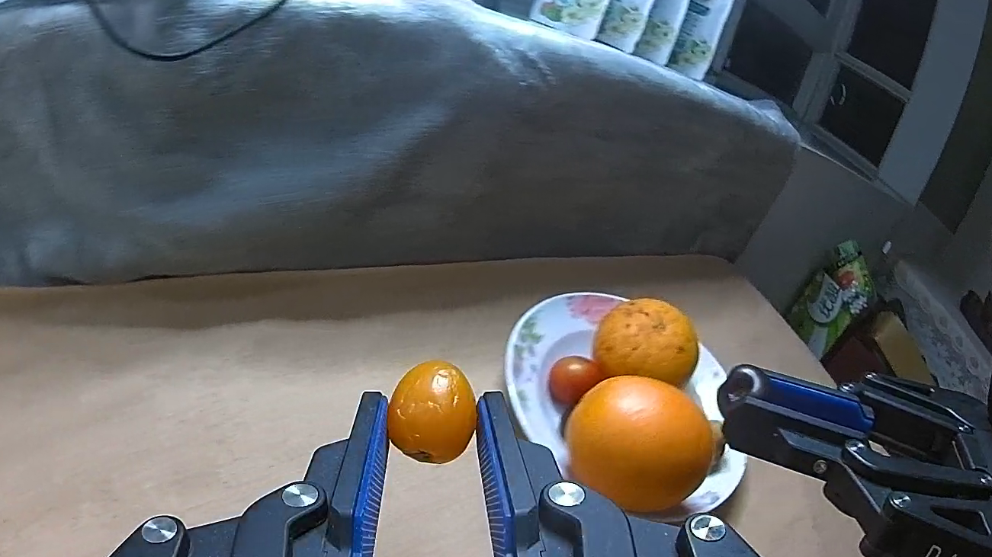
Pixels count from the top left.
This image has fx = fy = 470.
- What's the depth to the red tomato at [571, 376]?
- 276 mm.
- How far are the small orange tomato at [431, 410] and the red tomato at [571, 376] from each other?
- 185 mm.
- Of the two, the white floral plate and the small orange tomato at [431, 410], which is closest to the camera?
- The small orange tomato.
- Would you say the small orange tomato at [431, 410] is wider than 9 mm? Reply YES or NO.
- YES.
